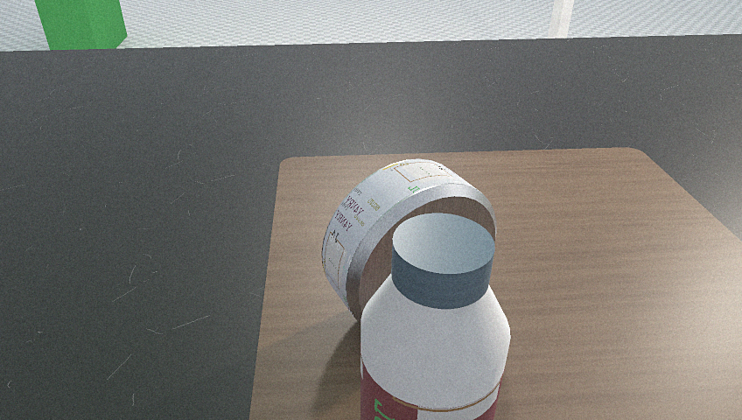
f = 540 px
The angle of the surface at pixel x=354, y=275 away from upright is 9 deg.
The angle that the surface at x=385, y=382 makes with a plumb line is 0 deg.
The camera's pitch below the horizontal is 33 deg.
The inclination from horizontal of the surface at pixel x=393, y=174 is 11 deg.
